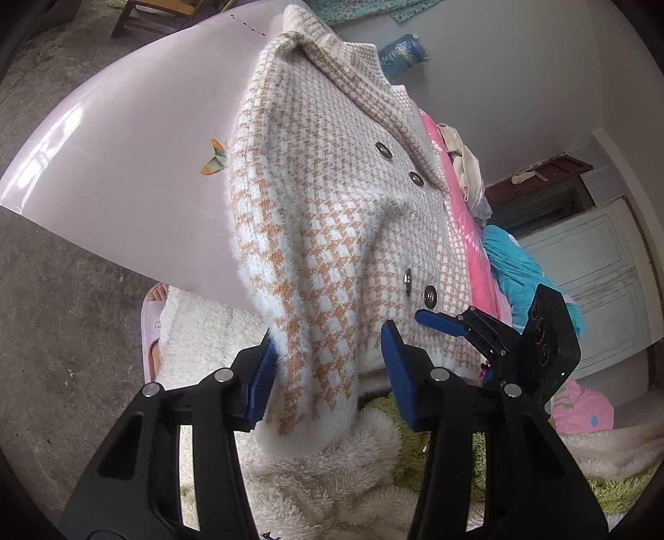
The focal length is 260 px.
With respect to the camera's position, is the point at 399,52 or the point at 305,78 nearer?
the point at 305,78

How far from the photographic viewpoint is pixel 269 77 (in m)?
0.167

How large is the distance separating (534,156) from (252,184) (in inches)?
131.46

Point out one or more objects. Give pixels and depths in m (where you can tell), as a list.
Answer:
- white cupboard [602,258]
- pink blanket [469,233]: 0.567 m

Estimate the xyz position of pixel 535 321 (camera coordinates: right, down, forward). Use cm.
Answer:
(19.3, 5.4, 18.2)

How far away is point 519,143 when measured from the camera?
6.553 feet

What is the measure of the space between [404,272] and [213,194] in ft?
0.614

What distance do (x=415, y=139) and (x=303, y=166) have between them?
0.287 meters

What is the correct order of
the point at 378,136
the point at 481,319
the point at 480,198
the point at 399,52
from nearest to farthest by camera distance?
the point at 481,319 → the point at 378,136 → the point at 480,198 → the point at 399,52

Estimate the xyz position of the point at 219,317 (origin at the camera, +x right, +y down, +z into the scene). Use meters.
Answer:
(-0.094, 0.043, 0.192)

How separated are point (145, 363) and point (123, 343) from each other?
0.074 m

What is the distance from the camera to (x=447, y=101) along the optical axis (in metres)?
1.762

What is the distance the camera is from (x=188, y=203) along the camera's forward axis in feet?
0.417

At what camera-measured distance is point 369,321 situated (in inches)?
7.52

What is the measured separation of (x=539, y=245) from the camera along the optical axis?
2043 mm

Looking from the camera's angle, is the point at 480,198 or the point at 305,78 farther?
the point at 480,198

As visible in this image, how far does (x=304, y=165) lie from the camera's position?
18.0cm

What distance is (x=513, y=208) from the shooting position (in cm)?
225.1
